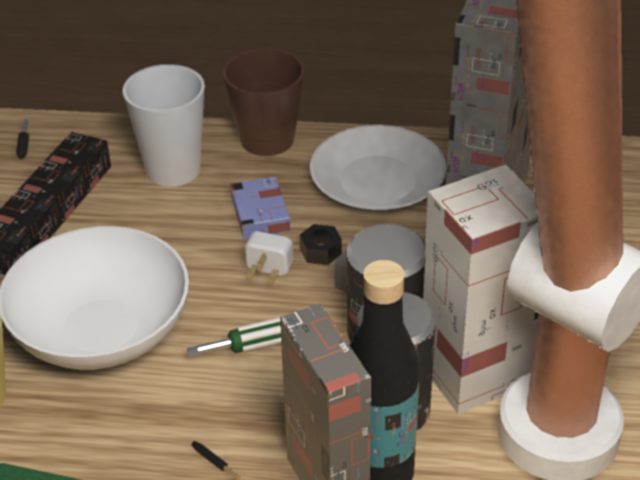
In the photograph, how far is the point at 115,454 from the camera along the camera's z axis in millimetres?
1137

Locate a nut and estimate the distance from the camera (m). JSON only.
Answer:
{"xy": [320, 237], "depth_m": 1.335}

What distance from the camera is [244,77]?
1455 millimetres

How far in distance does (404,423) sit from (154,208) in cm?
46.1

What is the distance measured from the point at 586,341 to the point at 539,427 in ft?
0.386

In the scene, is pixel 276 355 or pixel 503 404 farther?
pixel 276 355

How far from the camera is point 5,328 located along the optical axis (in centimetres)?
125.7

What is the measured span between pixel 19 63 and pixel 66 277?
6.155 ft

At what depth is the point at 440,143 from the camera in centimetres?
146.6

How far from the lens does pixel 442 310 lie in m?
1.123

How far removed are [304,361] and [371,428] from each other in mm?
95

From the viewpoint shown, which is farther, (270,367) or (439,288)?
(270,367)

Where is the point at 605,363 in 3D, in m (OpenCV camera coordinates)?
(0.232, 0.101, 1.055)

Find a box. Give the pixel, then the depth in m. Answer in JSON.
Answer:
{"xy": [324, 399], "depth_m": 0.969}

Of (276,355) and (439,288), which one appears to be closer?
(439,288)

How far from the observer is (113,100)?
292.7cm

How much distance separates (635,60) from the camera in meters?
3.012

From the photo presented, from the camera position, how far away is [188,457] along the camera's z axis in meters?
1.134

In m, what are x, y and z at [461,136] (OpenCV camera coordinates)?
(0.132, -0.096, 1.207)
